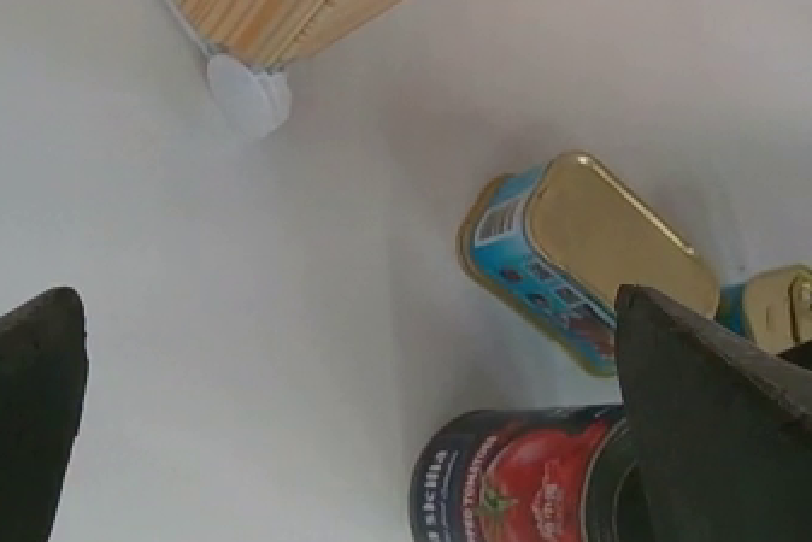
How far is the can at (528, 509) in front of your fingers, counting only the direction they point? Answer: 0.032 meters
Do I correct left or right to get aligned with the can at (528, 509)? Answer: Right
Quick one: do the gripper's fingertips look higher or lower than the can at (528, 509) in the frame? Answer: Higher
